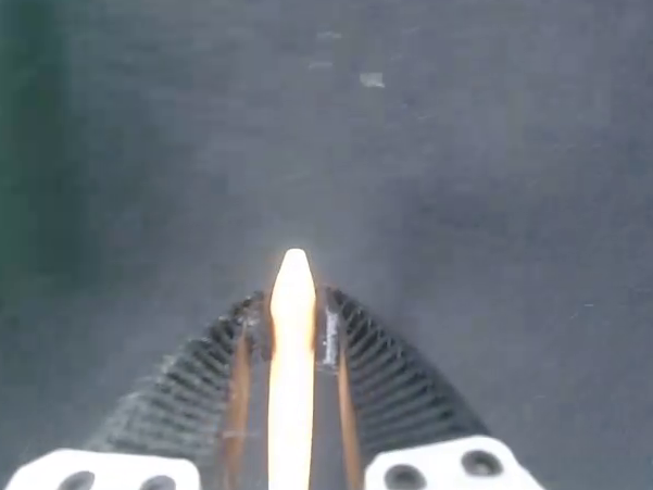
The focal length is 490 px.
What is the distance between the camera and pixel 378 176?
177 millimetres

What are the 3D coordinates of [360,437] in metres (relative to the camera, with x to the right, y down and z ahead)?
(0.006, 0.033, 0.086)

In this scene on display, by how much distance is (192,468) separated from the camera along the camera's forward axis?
7.6cm

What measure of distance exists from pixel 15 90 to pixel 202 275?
85 millimetres

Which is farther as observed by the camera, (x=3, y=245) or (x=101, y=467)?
(x=3, y=245)

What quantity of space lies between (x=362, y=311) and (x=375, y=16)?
100 millimetres

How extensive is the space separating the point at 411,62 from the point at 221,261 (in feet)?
0.317

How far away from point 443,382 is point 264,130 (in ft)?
0.354

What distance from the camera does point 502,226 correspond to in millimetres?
185

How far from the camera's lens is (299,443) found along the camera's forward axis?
13.8cm

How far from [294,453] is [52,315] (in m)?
0.107

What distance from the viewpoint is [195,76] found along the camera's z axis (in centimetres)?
16.3

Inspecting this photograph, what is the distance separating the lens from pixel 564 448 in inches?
8.54

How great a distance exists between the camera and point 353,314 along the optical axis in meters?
0.119

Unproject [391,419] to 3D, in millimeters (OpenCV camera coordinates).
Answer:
(12, 31, 89)

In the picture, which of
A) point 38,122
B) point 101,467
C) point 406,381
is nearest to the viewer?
point 101,467

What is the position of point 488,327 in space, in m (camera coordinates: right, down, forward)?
(0.064, 0.033, 0.197)

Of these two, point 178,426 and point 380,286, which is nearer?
point 178,426

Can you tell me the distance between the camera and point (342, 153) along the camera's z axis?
0.173 metres

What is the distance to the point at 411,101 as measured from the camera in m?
0.170

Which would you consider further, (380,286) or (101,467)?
(380,286)

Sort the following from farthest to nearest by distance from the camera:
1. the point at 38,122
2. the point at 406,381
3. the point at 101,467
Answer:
the point at 38,122, the point at 406,381, the point at 101,467

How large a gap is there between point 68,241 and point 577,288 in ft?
0.629
